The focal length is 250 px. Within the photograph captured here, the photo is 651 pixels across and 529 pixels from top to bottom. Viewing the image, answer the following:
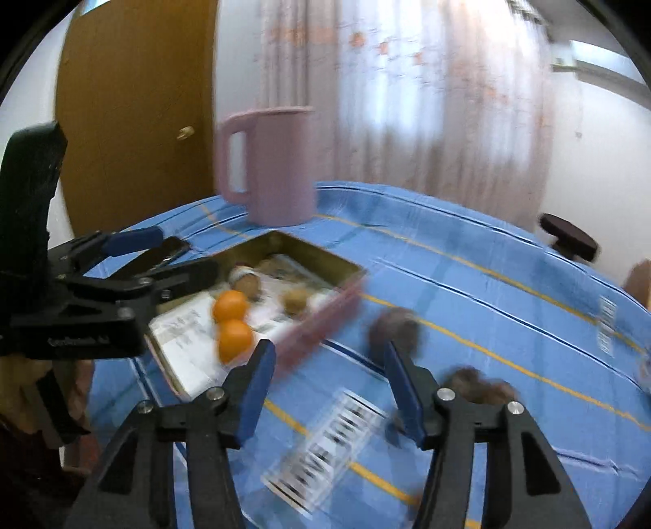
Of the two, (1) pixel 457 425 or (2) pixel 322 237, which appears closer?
(1) pixel 457 425

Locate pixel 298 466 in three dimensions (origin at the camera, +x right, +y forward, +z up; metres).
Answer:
(-0.020, 0.129, -0.121)

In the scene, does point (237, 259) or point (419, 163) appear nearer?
point (237, 259)

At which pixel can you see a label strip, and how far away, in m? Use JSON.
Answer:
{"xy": [326, 444], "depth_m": 0.143}

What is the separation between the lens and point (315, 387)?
18.4cm

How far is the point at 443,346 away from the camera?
0.21m

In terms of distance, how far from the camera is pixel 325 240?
38.7cm

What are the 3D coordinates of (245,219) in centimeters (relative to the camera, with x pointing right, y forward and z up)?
(-16.2, 46.3, 11.9)

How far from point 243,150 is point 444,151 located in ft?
3.93

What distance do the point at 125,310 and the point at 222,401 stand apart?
0.162ft

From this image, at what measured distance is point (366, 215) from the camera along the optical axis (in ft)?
1.45

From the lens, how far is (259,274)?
0.31m

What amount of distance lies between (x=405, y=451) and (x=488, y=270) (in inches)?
11.36

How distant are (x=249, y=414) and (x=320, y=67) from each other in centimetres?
113.0

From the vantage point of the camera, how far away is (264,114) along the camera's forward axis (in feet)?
1.08

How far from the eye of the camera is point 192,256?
34.1 cm

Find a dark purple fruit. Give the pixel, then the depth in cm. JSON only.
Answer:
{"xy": [397, 326], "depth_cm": 18.1}

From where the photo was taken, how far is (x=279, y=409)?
0.17 m

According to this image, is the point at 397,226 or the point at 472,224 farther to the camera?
the point at 397,226
